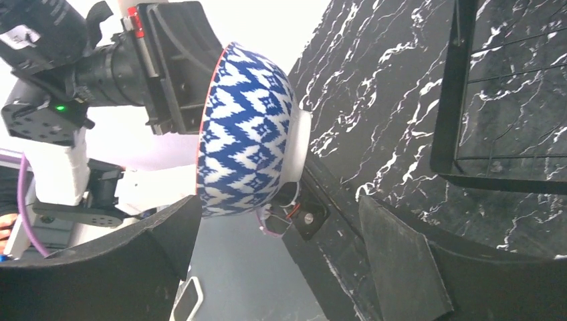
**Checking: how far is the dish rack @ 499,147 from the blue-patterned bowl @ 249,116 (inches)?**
11.7

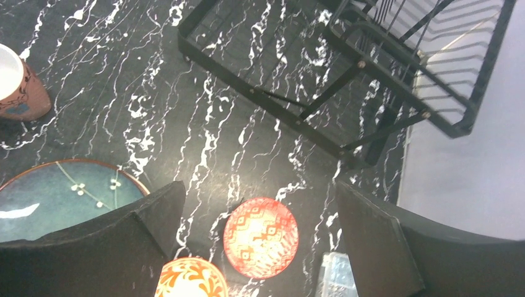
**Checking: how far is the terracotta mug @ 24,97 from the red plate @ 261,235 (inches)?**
15.0

